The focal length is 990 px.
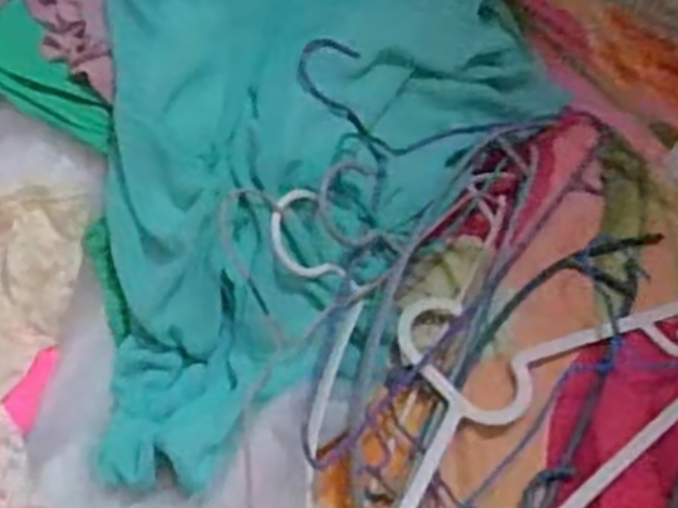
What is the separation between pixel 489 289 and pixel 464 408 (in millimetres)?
104

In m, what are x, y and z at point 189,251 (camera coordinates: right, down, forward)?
(-0.095, -0.002, 0.619)

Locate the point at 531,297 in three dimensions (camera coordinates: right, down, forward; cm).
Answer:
(13.5, 3.1, 73.7)

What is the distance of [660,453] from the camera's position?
2.262 ft

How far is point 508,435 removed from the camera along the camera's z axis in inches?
26.01

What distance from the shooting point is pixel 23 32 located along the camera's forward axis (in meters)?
0.686

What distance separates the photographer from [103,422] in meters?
0.613

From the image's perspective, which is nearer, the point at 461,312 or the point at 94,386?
the point at 94,386

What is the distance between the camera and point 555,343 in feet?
2.309

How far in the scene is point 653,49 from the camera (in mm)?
886

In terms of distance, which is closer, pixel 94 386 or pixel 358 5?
pixel 94 386

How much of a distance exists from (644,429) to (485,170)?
20.9 centimetres

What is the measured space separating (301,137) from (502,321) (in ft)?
0.673

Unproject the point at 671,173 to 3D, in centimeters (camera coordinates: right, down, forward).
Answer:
(26.2, -6.4, 83.8)

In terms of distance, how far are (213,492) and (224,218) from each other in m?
0.168

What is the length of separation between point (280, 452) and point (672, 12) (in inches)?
21.39

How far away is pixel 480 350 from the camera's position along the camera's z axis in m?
0.713

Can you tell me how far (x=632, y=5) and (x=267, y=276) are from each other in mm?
470

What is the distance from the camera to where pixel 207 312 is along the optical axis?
0.622 m

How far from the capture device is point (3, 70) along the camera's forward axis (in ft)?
2.226
